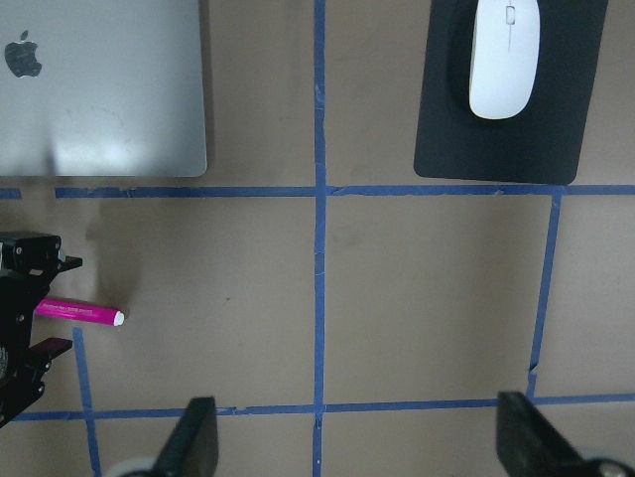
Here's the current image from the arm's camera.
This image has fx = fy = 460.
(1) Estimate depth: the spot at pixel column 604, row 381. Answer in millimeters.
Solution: 519 millimeters, roughly.
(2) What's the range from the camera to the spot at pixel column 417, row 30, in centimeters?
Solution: That's 41.4 centimeters.
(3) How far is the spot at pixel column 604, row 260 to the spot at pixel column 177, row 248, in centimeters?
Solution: The distance is about 43.9 centimeters.
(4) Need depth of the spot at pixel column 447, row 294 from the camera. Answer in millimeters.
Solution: 481 millimeters.
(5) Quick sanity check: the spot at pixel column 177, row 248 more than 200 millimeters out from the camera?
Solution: Yes
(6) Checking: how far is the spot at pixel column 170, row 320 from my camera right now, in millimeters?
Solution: It's roughly 470 millimeters from the lens.
